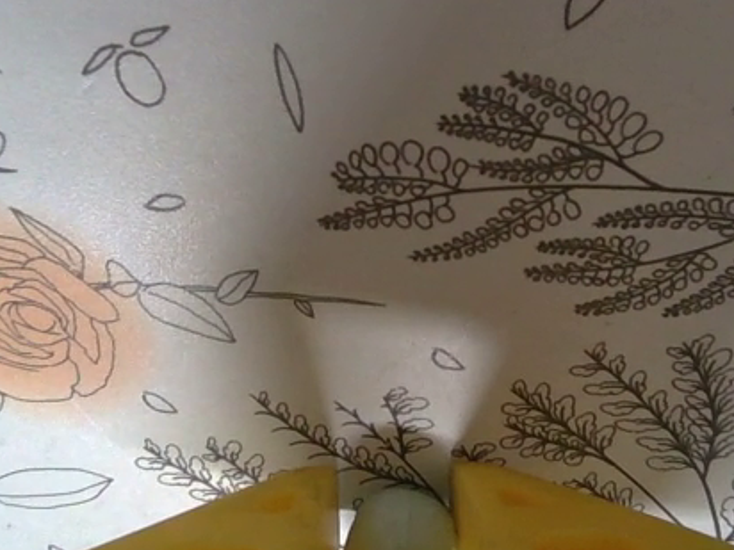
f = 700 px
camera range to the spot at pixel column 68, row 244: 7.9 cm
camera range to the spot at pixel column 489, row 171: 6.8 cm
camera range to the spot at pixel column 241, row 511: 7.9 cm
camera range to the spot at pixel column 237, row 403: 8.9 cm
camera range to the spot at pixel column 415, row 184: 6.9 cm
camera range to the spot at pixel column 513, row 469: 9.0 cm
